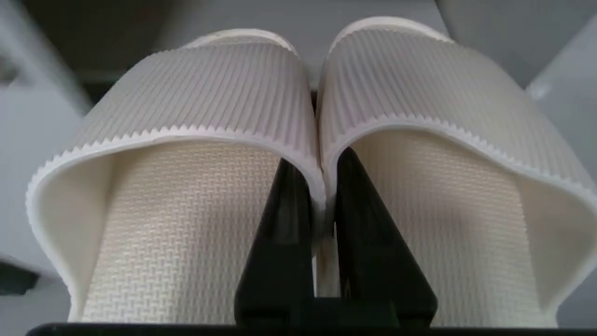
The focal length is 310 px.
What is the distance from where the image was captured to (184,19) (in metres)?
0.378

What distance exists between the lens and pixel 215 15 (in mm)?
375
